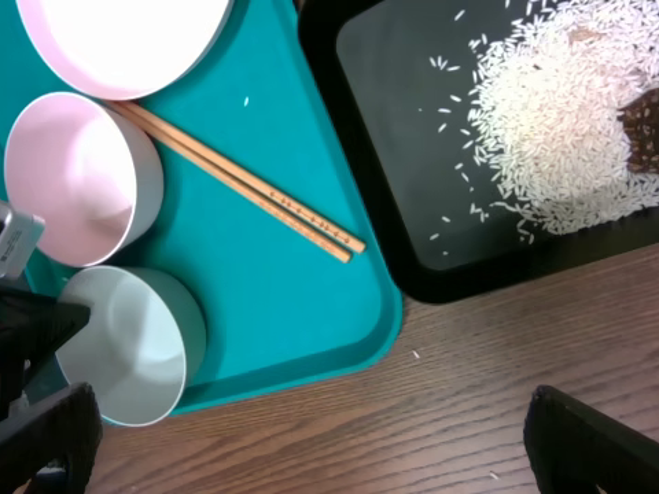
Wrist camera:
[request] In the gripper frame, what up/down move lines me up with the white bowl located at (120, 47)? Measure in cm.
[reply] 6.8 cm up
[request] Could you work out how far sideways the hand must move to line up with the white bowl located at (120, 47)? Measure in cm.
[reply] 14.1 cm left
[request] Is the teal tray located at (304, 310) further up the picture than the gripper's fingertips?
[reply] yes
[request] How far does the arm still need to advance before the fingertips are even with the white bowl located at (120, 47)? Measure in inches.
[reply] 11.1 in
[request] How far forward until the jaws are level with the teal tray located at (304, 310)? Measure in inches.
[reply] 7.6 in
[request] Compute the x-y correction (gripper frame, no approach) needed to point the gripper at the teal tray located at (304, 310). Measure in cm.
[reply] 0.6 cm left, 10.1 cm down
